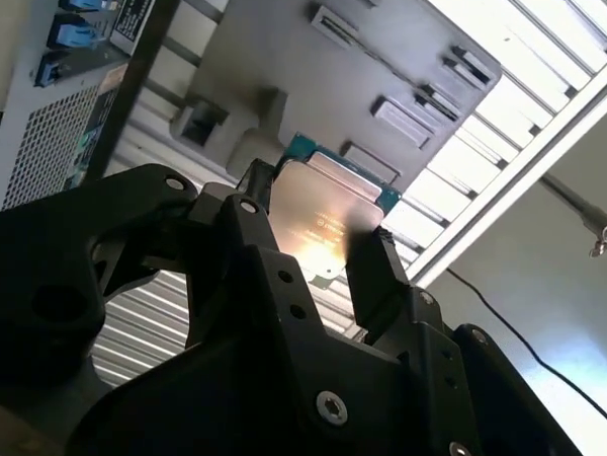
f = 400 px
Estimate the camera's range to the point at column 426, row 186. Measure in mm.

396 mm.

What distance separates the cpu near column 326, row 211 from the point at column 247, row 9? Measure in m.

Somewhere around 0.244 m.

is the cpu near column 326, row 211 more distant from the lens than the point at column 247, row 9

no

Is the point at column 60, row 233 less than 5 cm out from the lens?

no

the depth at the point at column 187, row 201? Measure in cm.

Estimated at 10.5 cm.

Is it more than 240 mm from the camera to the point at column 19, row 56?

no

